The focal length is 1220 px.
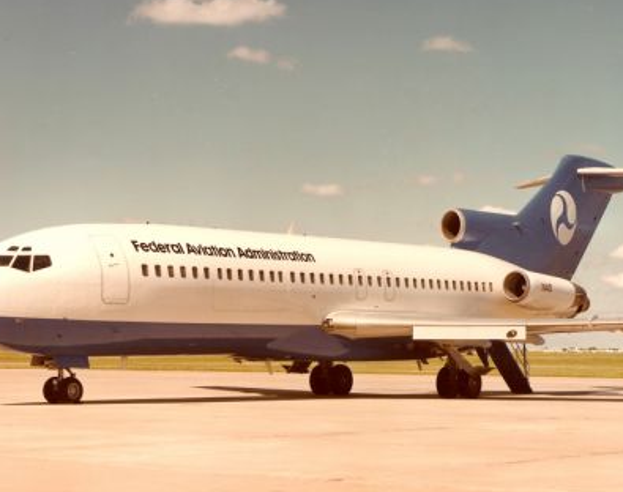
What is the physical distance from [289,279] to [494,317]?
992 cm

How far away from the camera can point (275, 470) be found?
1357 centimetres

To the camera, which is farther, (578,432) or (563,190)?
(563,190)

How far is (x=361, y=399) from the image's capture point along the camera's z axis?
31434 mm

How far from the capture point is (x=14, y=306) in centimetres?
2536

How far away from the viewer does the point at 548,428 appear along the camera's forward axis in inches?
812

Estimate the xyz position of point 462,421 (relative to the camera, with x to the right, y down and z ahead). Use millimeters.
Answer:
(2766, 3213, 22285)

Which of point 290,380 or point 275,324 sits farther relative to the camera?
point 290,380

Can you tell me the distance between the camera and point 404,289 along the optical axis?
35106 mm

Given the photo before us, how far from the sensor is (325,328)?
3195cm

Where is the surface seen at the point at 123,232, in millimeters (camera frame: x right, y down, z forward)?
(-4251, -301, 27820)

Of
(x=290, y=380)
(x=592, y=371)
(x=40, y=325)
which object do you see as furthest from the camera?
(x=592, y=371)

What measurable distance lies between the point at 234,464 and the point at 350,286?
19.0 m

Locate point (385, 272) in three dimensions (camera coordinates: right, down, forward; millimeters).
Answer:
(2096, 737, 34592)

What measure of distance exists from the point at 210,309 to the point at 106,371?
32.6 m

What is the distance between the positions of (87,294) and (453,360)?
11271 millimetres

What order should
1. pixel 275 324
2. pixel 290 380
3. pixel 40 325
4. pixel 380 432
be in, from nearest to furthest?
pixel 380 432
pixel 40 325
pixel 275 324
pixel 290 380

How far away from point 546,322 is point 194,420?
12.5 metres

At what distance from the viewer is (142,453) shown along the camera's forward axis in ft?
50.9

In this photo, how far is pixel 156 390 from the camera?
35.9 metres

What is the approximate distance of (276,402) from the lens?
1134 inches

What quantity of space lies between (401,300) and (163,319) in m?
9.40
